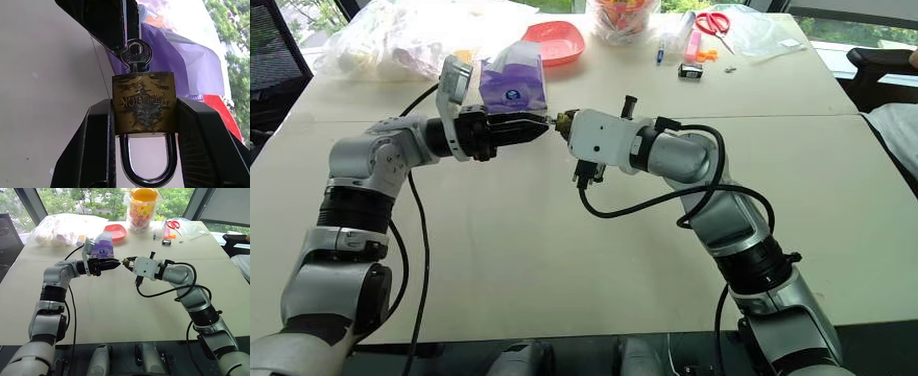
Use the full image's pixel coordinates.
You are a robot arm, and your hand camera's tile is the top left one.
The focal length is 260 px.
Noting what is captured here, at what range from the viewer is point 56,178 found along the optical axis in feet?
0.201

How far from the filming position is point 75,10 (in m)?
0.102

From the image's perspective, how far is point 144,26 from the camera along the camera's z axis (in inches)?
11.80

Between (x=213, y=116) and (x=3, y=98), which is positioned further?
(x=3, y=98)

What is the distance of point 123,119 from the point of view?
0.306 feet

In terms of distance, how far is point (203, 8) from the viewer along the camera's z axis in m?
0.477

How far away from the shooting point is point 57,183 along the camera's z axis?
0.060 m

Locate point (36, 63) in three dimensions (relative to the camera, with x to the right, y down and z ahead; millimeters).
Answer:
(-90, -31, 261)

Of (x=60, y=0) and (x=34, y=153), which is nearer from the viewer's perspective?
(x=60, y=0)

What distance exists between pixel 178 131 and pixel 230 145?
0.027m

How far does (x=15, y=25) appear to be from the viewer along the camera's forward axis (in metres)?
0.263

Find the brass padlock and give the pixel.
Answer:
(143,103)

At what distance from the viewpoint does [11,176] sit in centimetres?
19.1

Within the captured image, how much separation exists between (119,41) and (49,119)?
158 millimetres

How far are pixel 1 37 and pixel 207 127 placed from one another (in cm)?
23.0

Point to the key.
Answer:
[137,54]

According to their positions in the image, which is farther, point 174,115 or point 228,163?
point 174,115

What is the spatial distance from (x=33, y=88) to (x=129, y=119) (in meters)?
0.176

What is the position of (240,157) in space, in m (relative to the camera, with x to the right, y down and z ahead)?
(0.028, 0.015, 0.065)
